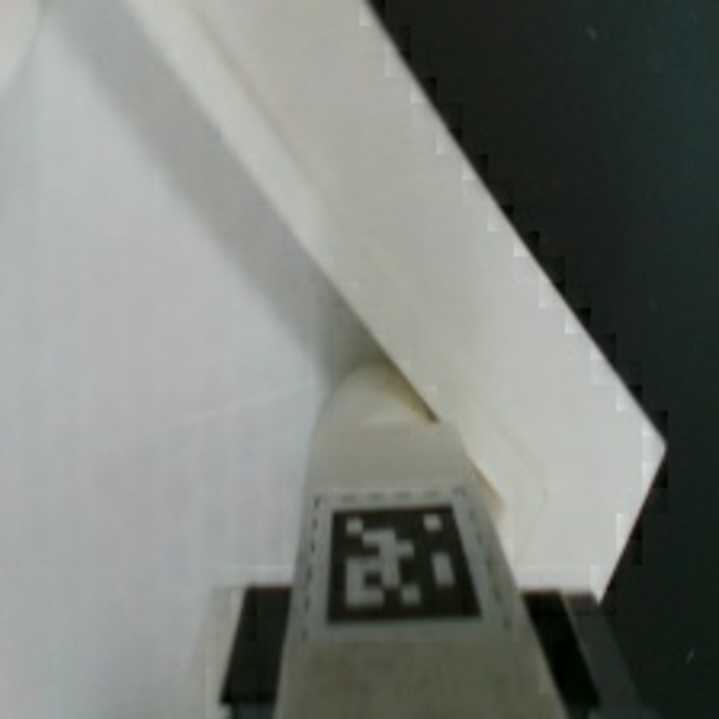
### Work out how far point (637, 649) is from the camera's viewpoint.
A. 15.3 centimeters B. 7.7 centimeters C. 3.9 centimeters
A

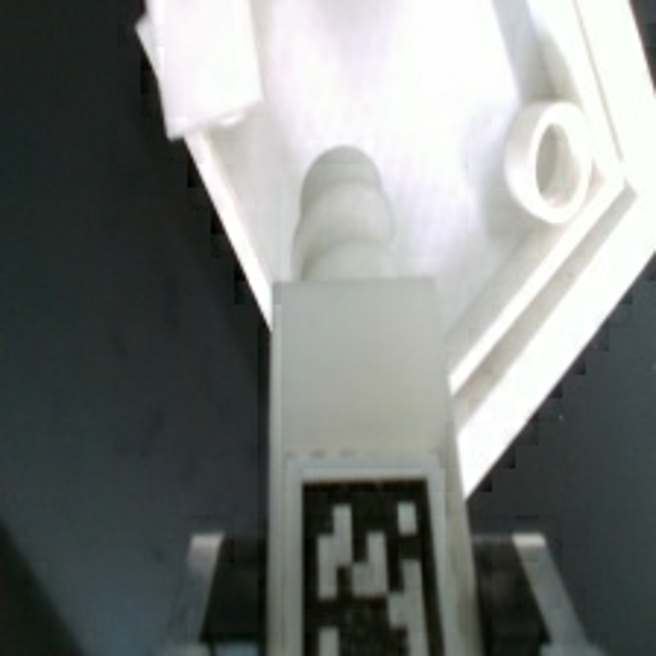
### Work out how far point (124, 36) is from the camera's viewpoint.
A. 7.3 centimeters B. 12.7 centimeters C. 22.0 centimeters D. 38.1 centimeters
C

